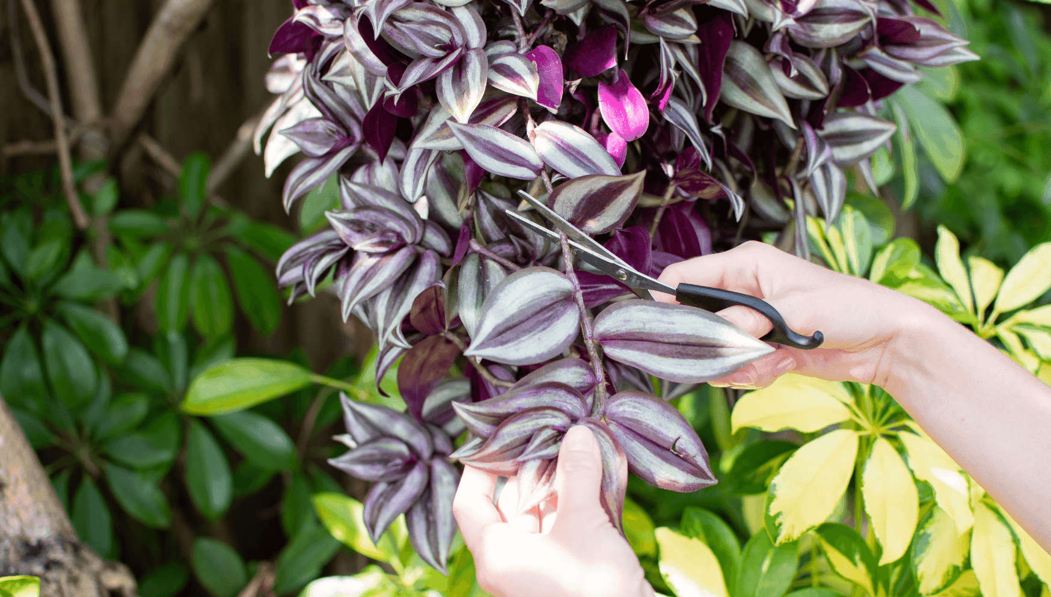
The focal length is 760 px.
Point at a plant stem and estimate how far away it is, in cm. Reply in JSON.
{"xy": [584, 324], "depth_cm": 28.5}
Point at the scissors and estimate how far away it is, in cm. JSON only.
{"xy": [646, 282], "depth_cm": 30.9}
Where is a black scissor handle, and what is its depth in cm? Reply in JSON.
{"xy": [753, 303], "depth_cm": 32.2}
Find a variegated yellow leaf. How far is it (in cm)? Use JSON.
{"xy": [889, 499], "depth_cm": 37.6}
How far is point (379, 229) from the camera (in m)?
0.33
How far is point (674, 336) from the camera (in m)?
0.27
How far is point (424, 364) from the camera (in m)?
0.34
